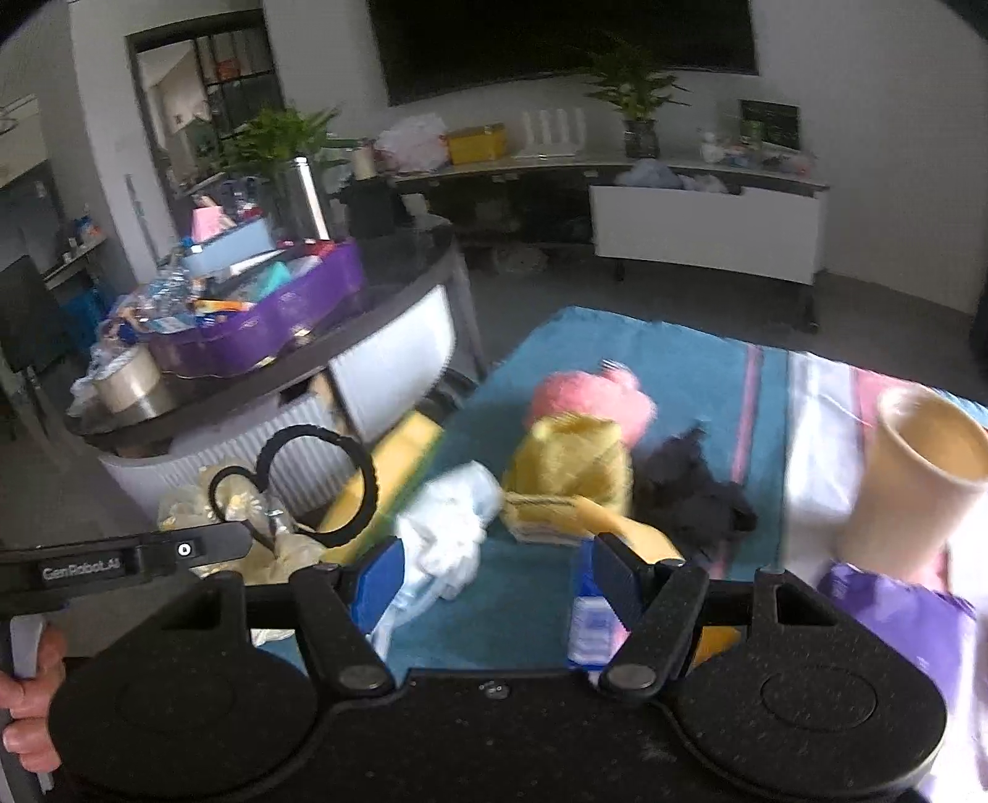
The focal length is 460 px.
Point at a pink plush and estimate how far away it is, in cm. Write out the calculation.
Position in the image: (609, 394)
Endpoints: (537, 387), (656, 412)
Size in the image = sqrt((656 - 537)^2 + (412 - 387)^2) = 122 px
Actual size ≈ 8.7 cm
Depth = focal length * actual size / size in the image = 460 * 8.7 / 122 = 32.8 cm
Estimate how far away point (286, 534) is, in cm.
18.8
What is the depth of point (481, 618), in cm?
24.7
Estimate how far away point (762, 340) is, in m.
1.042
